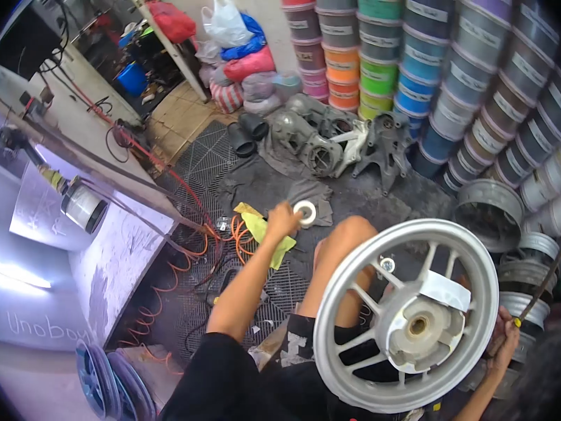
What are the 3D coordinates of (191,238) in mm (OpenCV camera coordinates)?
(-449, 141, 1024)

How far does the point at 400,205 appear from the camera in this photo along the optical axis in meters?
0.843

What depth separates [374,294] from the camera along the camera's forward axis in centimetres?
40.0

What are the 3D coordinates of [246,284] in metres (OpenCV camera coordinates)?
(-0.063, 0.138, 0.380)

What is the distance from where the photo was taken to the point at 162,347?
827mm

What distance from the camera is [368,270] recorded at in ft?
1.271

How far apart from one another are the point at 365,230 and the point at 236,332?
0.299 meters

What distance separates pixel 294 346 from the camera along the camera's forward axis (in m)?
0.382

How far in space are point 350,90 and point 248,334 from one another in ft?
3.752

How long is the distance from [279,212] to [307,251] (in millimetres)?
434

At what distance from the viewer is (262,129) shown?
111.8 cm

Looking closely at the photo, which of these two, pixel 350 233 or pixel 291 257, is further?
pixel 291 257

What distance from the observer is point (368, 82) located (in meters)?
0.675

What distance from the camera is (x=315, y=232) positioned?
3.046 ft

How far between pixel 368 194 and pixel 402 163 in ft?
0.725

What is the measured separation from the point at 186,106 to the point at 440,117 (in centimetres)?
172.2

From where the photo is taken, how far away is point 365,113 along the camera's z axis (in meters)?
0.877

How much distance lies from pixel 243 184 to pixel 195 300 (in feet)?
2.041

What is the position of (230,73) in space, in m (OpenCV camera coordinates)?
(-0.277, -0.752, 0.987)
